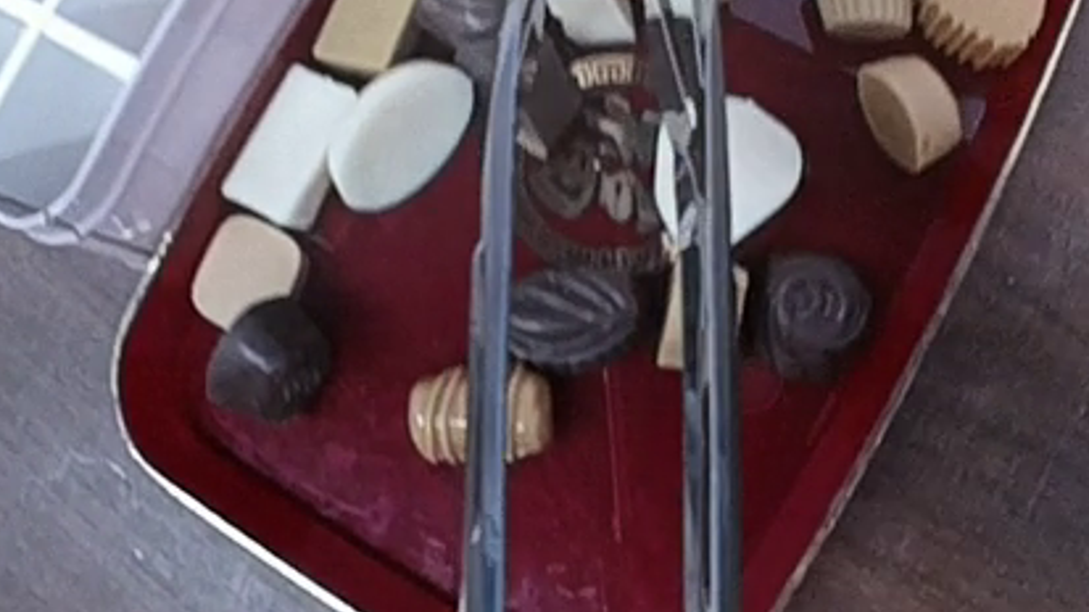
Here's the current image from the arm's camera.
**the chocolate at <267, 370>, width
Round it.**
About 1 in.

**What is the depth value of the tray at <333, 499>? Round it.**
About 8 in.

